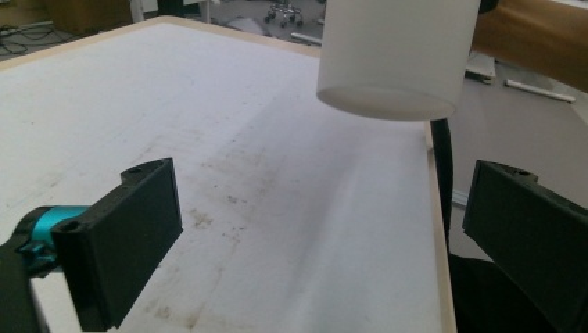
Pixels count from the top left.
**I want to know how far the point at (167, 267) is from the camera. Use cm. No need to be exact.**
19 cm

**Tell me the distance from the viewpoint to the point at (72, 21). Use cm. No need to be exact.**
200 cm

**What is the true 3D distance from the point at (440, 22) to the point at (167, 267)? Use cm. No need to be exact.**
19 cm

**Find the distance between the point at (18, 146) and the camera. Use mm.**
258 mm

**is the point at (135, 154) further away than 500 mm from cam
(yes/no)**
no

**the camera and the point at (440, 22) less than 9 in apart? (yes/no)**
yes

